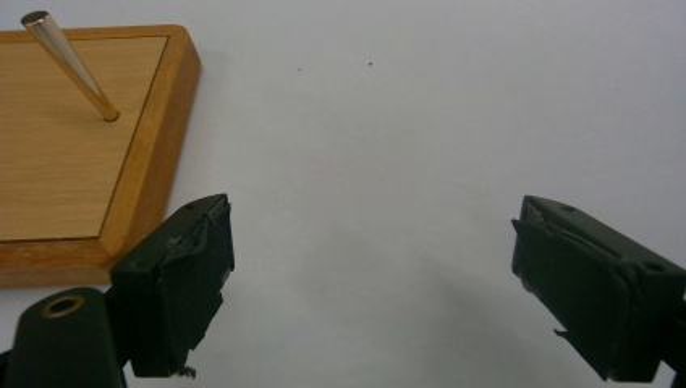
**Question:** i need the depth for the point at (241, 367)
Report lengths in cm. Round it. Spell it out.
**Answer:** Eleven centimetres

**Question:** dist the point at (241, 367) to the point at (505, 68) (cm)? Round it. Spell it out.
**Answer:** Eighteen centimetres

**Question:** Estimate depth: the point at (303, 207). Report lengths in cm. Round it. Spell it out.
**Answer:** Fourteen centimetres

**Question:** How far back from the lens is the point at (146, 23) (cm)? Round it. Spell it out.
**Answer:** Twenty centimetres

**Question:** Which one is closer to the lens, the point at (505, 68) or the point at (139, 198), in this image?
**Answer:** The point at (139, 198)

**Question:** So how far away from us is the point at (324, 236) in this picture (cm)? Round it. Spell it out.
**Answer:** Thirteen centimetres

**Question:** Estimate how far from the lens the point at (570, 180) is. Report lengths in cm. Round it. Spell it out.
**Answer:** Fifteen centimetres

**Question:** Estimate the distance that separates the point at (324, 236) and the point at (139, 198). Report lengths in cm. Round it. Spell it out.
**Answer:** Seven centimetres

